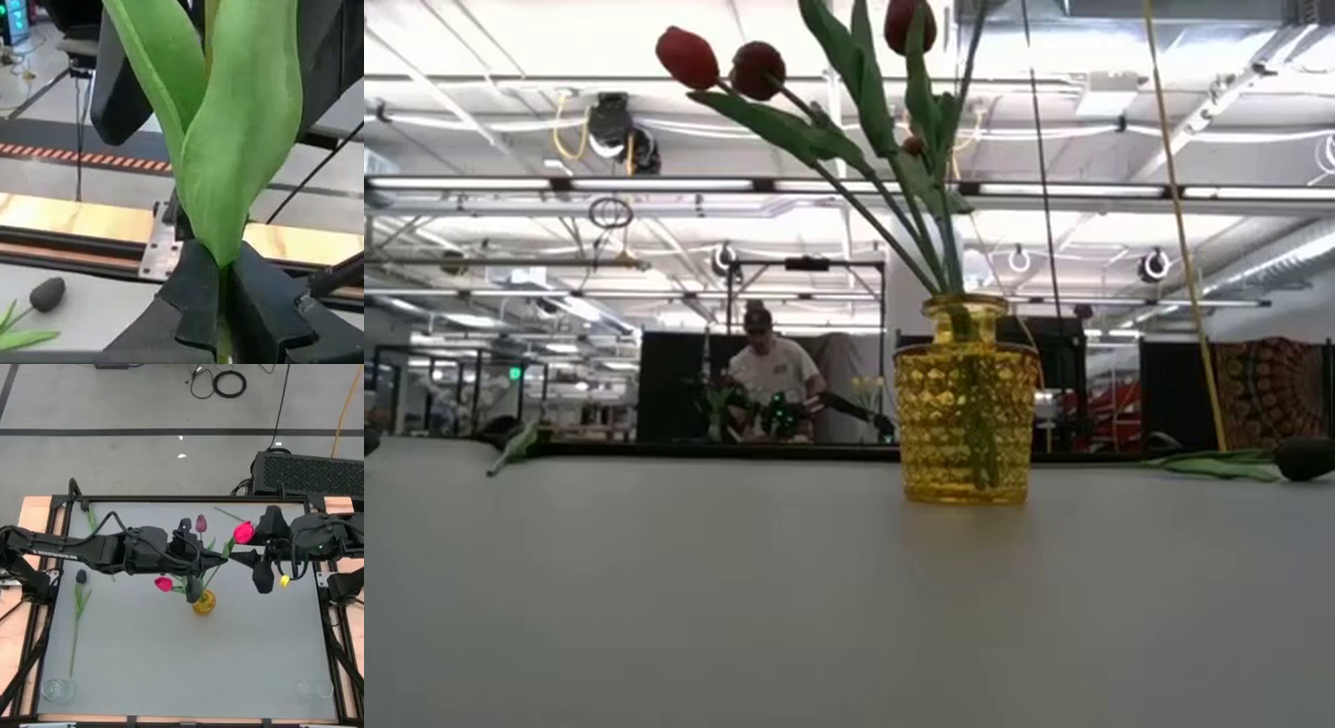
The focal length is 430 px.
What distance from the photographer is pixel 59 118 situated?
3.07 metres

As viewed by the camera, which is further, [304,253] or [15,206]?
[15,206]

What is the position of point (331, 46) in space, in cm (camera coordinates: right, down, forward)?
(3.3, -3.0, 9.6)

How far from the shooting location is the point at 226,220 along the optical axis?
0.09 meters

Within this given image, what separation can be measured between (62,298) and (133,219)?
0.628 feet

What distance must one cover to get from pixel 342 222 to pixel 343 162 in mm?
665

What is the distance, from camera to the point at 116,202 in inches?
87.17

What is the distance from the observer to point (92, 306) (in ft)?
1.78

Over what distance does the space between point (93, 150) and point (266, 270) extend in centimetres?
266.2

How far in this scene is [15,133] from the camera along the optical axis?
286.5 cm

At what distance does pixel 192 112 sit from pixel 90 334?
467 millimetres

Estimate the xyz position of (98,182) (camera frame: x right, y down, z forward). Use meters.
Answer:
(-0.458, 0.005, 2.372)

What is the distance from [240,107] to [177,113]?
0.058ft

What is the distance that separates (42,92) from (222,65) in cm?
367.6

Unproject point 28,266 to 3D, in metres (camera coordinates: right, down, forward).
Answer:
(-0.215, 0.118, 0.597)

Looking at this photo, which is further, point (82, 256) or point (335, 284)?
point (82, 256)

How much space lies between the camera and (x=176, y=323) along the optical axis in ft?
0.22

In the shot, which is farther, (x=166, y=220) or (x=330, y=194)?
(x=330, y=194)

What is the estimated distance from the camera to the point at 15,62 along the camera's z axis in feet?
13.25

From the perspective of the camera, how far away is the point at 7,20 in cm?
433.0

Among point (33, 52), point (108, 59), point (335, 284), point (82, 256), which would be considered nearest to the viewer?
point (108, 59)

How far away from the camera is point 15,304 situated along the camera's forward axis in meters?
0.54

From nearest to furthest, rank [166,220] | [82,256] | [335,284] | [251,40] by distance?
[251,40] → [335,284] → [82,256] → [166,220]
